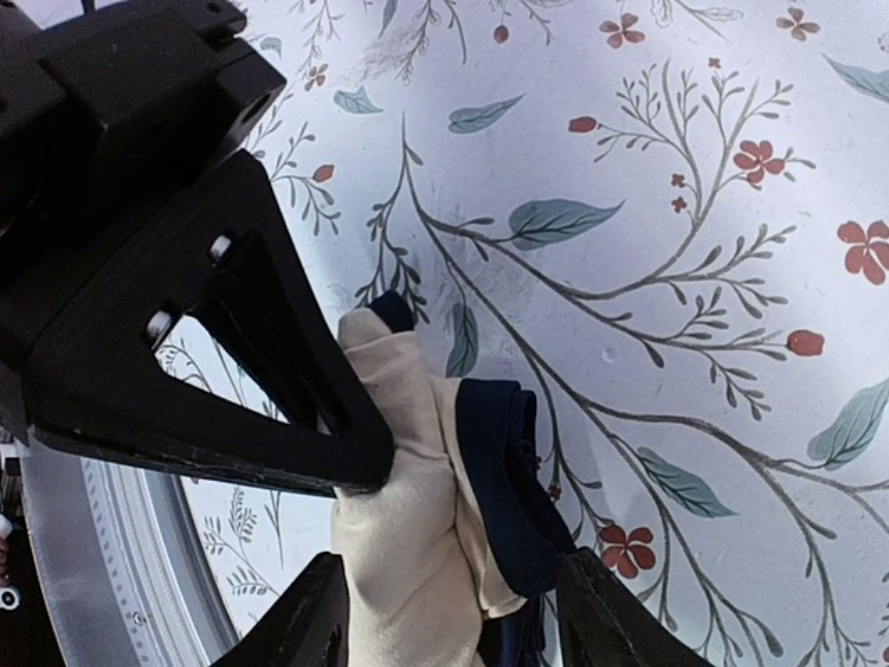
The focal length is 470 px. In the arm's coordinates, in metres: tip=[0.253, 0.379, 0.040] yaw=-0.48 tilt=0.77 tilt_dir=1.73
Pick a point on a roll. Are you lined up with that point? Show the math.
Roll: pixel (403, 528)
Spot straight below the gripper: (485, 552)
Error right in the image ≈ -0.015 m
Error up in the image ≈ 0.007 m
Image right, in the arm's axes = (cos(yaw), sin(yaw)) = (cos(-0.48), sin(-0.48)) = (0.887, -0.462)
Image up, in the arm's axes = (-sin(yaw), cos(yaw)) = (0.462, 0.887)
Move = error right · image right + error up · image up = -0.015 · (0.887, -0.462) + 0.007 · (0.462, 0.887) = (-0.010, 0.013) m
Goal = tip + move = (0.253, 0.379) + (-0.010, 0.013) = (0.243, 0.392) m
Length of the move = √((-0.010)² + 0.013²) = 0.016 m
Lined up (within 0.02 m)? 0.016 < 0.02, so yes
